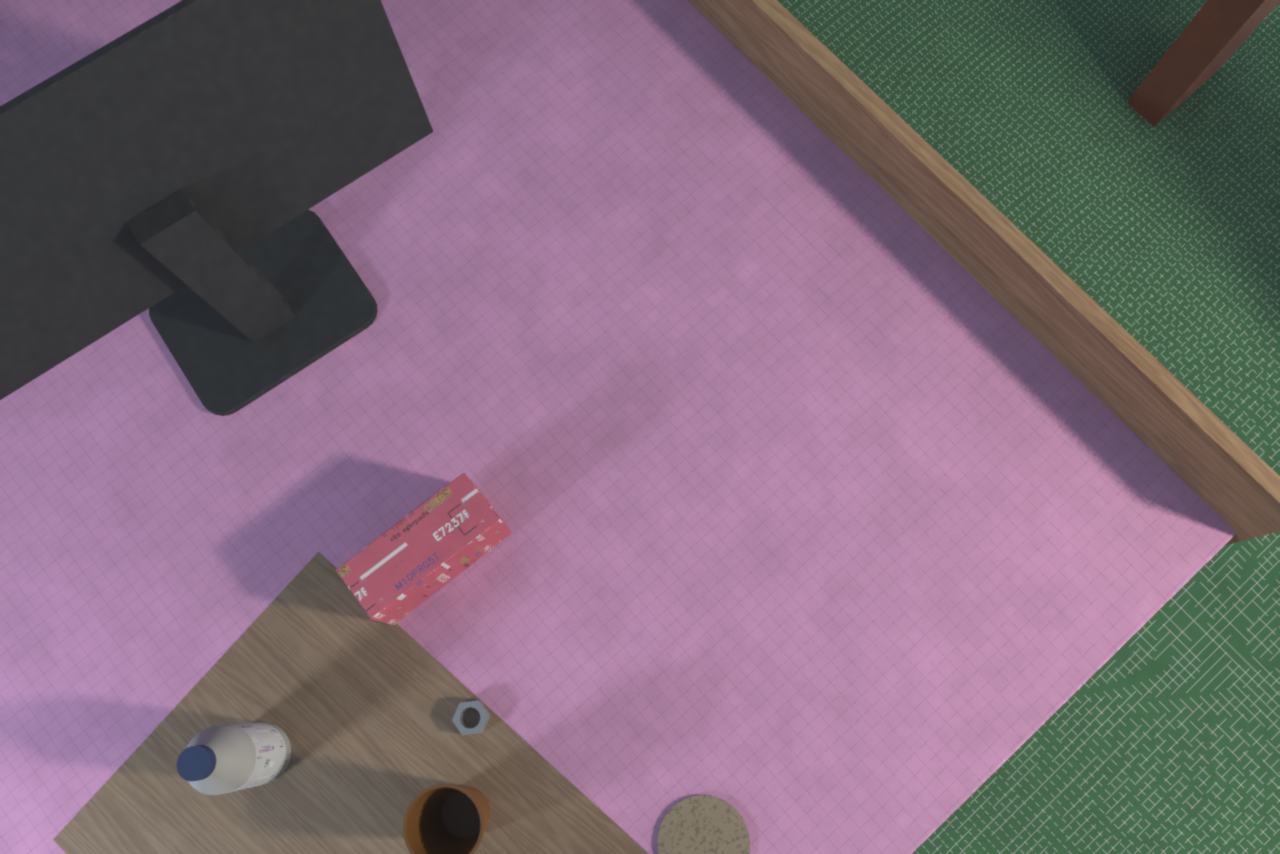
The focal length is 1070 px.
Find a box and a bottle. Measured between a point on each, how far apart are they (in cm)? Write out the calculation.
Box: pixel (424, 551), depth ≈ 105.1 cm
Bottle: pixel (234, 757), depth ≈ 97.1 cm
Gap across the image ≈ 23.7 cm
Depth gap = 105.1 - 97.1 = 8.0 cm
Total distance = sqrt(gap across the image^2 + depth gap^2) = sqrt(23.7^2 + 8.0^2) = 25.0 cm
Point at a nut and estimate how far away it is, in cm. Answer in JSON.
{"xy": [460, 713], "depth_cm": 108.6}
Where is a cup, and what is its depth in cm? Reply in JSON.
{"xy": [446, 820], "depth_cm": 107.4}
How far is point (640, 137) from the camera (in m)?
1.26
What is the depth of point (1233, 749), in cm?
193.4
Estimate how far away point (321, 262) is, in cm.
121.5
